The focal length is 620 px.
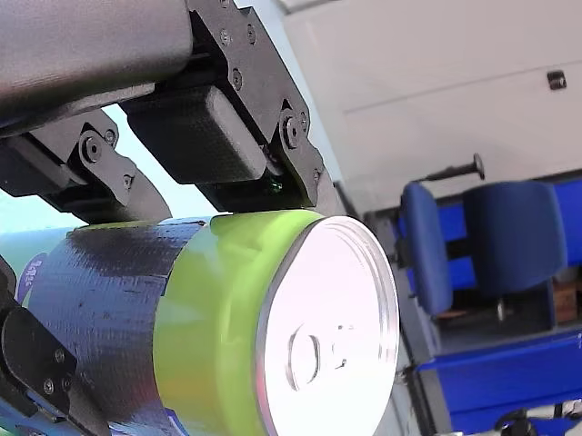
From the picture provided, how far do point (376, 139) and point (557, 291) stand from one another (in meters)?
1.278

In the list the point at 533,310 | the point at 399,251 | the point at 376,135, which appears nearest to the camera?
the point at 399,251

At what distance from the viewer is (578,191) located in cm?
231.9

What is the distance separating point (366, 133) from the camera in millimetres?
2549

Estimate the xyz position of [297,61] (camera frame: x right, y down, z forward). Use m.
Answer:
(0.209, -0.792, 2.485)

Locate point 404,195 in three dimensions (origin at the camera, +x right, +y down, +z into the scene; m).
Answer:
(0.539, -0.184, 2.065)

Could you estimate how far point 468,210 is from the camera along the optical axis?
90.98 inches

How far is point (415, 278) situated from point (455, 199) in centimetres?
68.8

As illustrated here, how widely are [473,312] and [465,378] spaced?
0.413m

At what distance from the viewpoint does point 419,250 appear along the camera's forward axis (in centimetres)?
201.9

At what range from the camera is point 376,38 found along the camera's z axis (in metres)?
2.323

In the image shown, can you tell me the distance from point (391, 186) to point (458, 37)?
762 millimetres

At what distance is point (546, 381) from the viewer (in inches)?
115.49

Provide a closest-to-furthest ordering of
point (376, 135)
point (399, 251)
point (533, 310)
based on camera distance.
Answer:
point (399, 251) → point (376, 135) → point (533, 310)

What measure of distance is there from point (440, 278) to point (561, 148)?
2.902 feet

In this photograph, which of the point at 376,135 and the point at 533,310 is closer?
the point at 376,135

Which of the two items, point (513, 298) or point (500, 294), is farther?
point (513, 298)

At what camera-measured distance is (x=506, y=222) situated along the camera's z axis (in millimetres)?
2201

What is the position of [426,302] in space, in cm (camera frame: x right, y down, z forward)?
(61.2, 18.2, 202.7)

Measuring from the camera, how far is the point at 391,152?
255.7 cm

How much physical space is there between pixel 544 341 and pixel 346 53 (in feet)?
5.315

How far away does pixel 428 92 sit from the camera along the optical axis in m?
2.363

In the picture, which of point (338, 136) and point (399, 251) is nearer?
point (399, 251)
